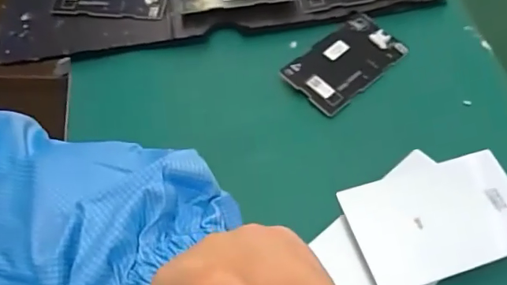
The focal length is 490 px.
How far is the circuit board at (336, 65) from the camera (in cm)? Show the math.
Endpoints: (303, 94), (381, 28)
Physical size ≈ 8.3 cm
Size in pixels = √((381 - 303)² + (94 - 28)²) = 102 px
Depth = focal length · physical size / size in pixels = 490 · 8.3 / 102 = 39.9 cm
